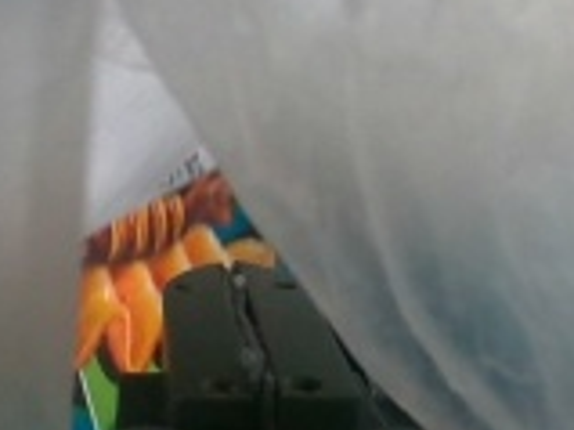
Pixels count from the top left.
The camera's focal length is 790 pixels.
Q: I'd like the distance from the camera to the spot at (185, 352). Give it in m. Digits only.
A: 0.09
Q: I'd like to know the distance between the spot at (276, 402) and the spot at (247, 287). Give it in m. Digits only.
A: 0.03
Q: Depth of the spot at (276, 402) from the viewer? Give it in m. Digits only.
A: 0.08
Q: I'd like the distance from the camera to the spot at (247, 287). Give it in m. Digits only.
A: 0.11
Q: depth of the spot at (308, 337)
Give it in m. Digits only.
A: 0.09
